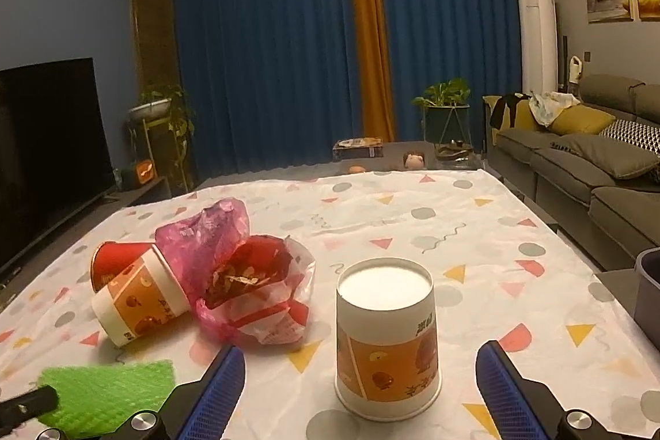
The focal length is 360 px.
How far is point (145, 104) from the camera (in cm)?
185.6
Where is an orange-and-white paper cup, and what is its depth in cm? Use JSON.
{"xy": [390, 343], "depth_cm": 17.9}
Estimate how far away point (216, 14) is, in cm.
256.5
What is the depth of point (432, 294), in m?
0.19
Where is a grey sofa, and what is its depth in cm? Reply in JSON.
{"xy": [644, 213], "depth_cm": 104.0}
